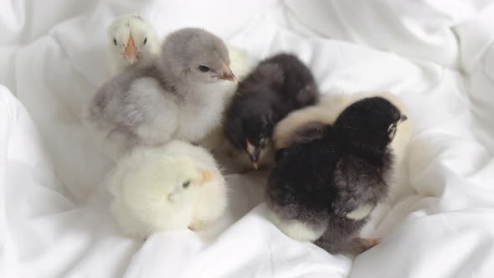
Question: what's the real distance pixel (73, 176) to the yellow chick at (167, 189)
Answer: 12.8 cm

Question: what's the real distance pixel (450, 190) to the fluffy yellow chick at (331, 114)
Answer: 9.2 cm

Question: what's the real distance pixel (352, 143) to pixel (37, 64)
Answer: 25.5 cm

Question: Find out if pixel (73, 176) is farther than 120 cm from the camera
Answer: no

